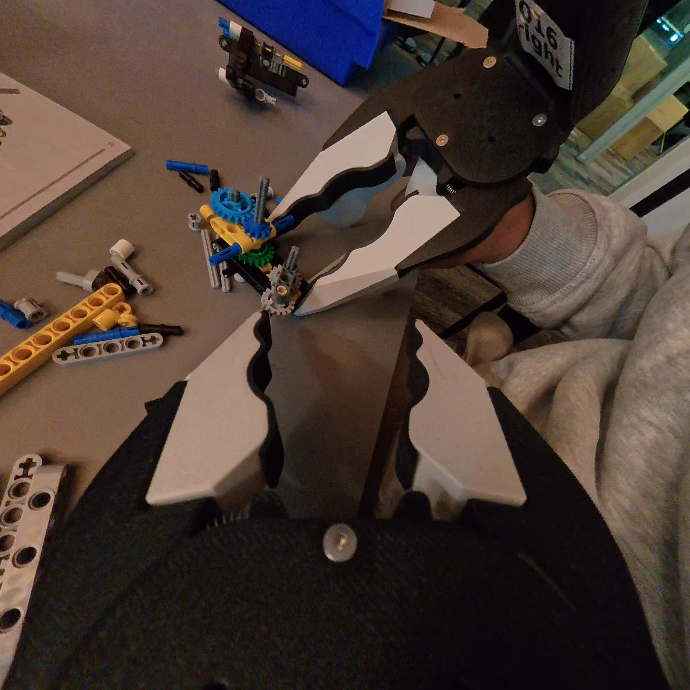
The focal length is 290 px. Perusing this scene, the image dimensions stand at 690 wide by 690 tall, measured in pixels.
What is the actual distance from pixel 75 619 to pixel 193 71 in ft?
1.073

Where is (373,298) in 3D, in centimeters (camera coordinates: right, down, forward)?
(2.0, -3.4, 20.7)

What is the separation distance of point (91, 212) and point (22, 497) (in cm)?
13.7

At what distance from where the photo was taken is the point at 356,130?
0.525ft

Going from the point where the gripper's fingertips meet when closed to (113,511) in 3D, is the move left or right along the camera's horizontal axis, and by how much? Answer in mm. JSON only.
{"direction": "left", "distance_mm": 46}

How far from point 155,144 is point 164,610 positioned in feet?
0.793

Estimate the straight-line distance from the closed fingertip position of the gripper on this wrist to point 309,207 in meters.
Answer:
0.074

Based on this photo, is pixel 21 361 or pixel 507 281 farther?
pixel 507 281

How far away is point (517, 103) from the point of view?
13.6 cm

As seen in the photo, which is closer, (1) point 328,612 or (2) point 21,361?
(1) point 328,612

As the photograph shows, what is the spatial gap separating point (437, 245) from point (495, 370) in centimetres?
9.6

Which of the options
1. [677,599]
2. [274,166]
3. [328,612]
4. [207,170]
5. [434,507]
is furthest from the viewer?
[274,166]

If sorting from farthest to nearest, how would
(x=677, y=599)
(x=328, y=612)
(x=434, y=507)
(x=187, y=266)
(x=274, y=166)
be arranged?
(x=274, y=166) → (x=187, y=266) → (x=677, y=599) → (x=434, y=507) → (x=328, y=612)

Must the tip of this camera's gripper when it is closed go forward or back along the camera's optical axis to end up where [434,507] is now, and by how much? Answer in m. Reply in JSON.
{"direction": "back", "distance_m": 0.083}

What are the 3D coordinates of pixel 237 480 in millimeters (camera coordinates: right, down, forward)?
(-24, 30, 64)

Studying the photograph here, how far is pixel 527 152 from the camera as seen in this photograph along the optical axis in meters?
0.133

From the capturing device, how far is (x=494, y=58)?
0.141 m

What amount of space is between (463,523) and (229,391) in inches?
2.77

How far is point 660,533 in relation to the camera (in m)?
0.105

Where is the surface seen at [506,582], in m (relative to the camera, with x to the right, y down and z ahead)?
(0.025, 0.037, 0.046)

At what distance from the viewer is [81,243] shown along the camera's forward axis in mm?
146

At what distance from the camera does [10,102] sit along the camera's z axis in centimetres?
15.7

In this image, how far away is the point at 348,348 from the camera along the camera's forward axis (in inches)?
7.17

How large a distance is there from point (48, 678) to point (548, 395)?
199 mm

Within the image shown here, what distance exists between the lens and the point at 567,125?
13.4 centimetres

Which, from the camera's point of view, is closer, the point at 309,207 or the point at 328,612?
the point at 328,612

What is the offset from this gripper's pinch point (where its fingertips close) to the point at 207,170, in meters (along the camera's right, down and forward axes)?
(-0.089, -0.099, 0.036)
